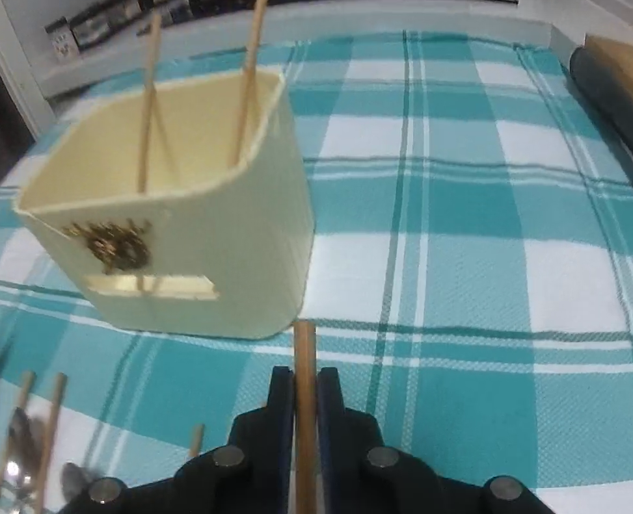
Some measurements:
**Question:** how far away is the surface at (134,130) from the camera in this shot
A rough figure will do.
**Answer:** 11 in

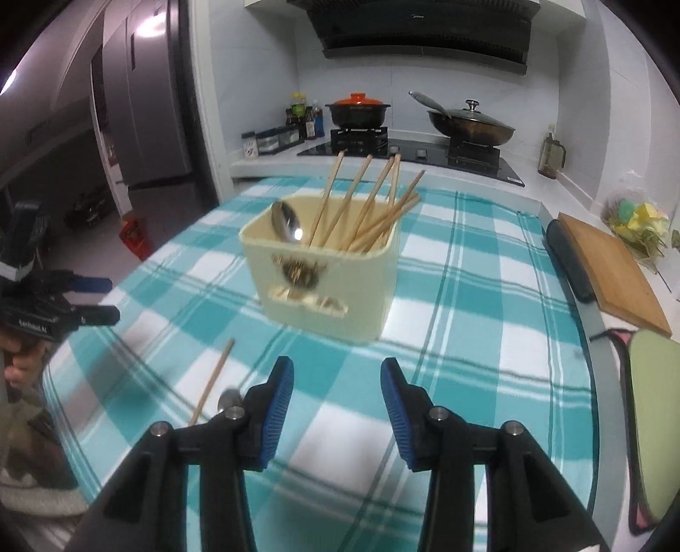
**Question:** how far away is the surface at (163,396) from the camera in this shot
A rough figure will do.
**Answer:** 10 in

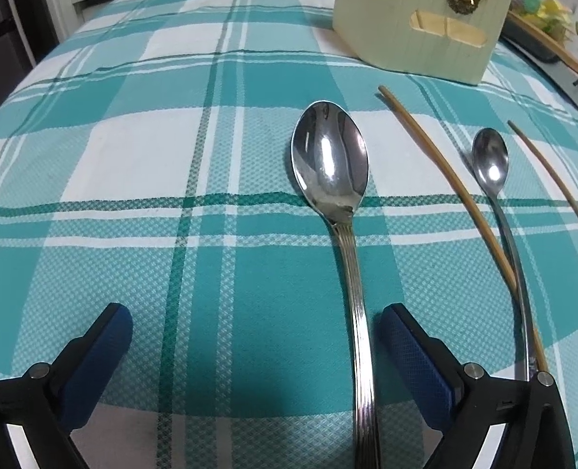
**Question:** how far away is the surface at (109,172) from the camera in this shot
A rough figure will do.
**Answer:** 6 in

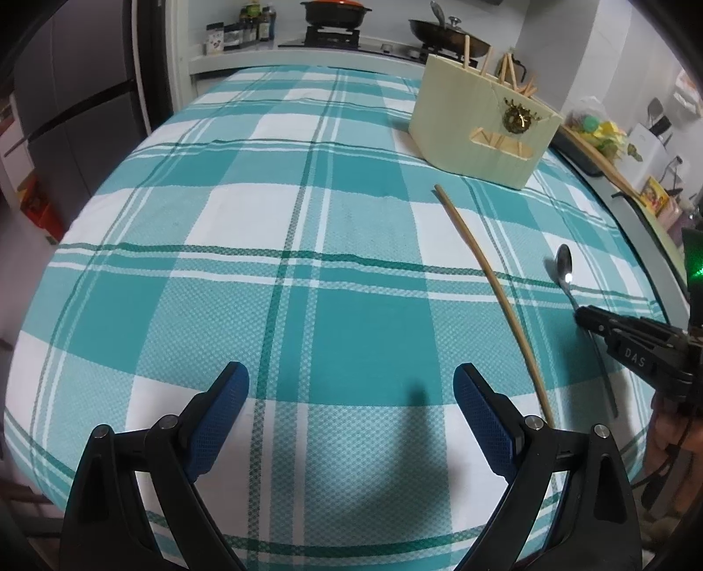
**Question:** how far away is the surface at (487,417) from the camera in this shot
A rough figure will do.
**Answer:** 3 in

